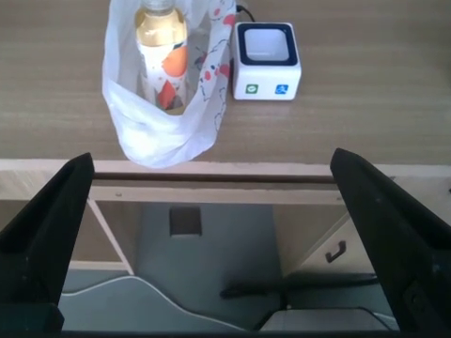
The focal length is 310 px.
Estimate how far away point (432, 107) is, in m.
0.487
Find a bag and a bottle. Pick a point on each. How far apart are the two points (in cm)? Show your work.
Bag: at (162, 139), depth ≈ 34.9 cm
Bottle: at (160, 23), depth ≈ 34.8 cm
Offset in the image plane ≈ 13.1 cm
Depth offset = 34.9 − 34.8 = 0.1 cm
Total distance = √(offset in the image plane² + depth offset²) = √(13.1² + 0.1²) = 13.1 cm
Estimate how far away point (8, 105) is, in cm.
48.1
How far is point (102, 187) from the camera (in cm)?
51.9
